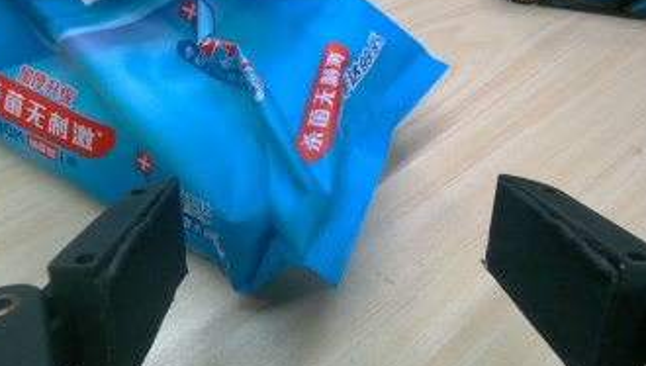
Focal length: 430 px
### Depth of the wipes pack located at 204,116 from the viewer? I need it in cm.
11.9 centimeters.

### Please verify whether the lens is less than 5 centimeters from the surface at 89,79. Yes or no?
No.

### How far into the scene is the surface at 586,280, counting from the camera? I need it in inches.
2.8 inches.

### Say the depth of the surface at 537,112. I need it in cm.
21.7 centimeters.

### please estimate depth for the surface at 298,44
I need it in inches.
5.7 inches.

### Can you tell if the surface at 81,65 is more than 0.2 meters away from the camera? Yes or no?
No.

